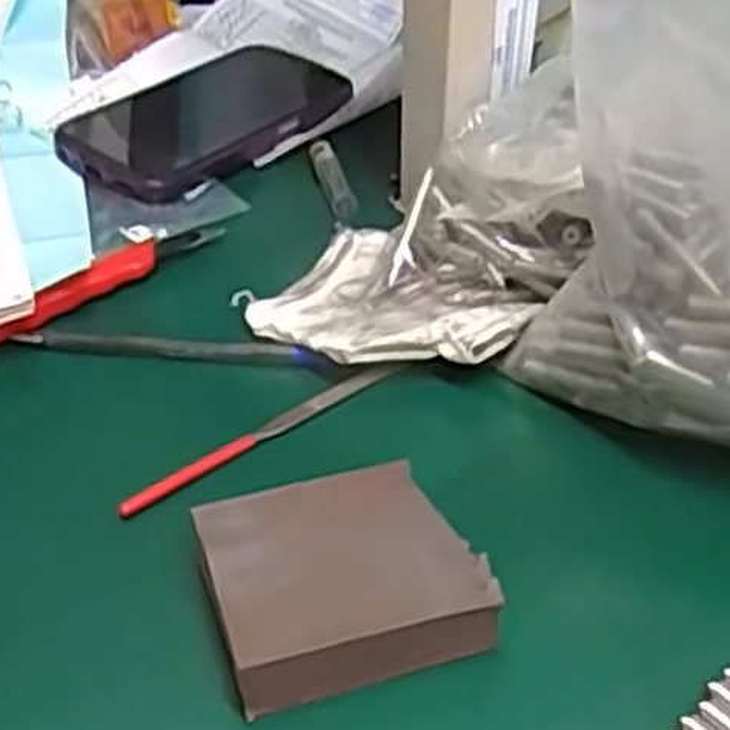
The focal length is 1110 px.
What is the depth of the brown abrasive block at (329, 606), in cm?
35.3
